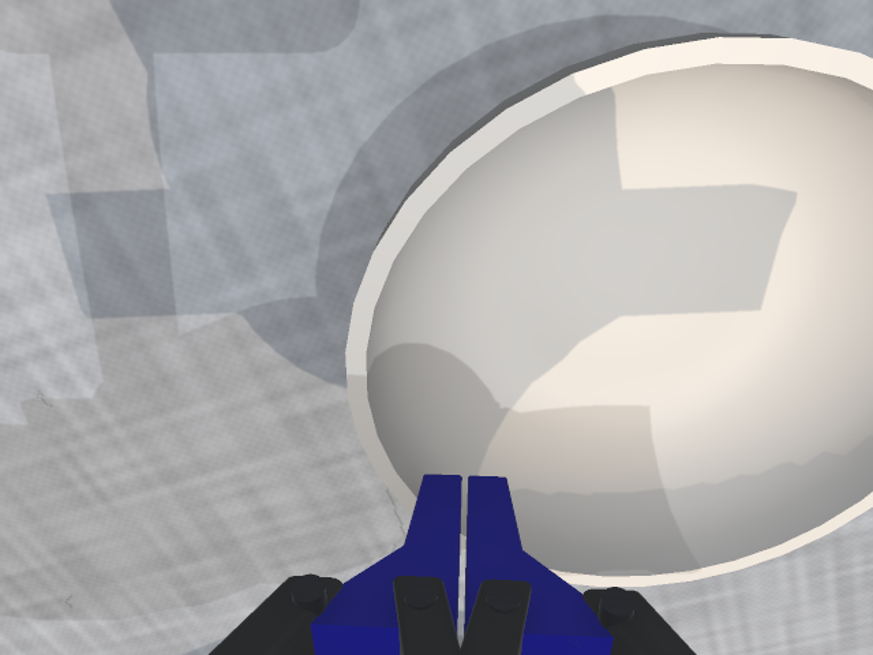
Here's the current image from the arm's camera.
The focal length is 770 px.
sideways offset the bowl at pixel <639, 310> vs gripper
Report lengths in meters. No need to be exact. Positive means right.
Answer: 0.03
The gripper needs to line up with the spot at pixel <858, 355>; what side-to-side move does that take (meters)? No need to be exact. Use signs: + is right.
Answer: 0.07
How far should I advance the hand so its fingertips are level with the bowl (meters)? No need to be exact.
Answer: 0.03
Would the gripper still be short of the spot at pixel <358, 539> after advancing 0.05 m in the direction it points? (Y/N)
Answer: N
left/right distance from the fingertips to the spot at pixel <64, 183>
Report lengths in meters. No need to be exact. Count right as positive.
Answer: -0.07
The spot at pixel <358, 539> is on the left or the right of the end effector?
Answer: left
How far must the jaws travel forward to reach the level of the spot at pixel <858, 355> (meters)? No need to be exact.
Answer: 0.02
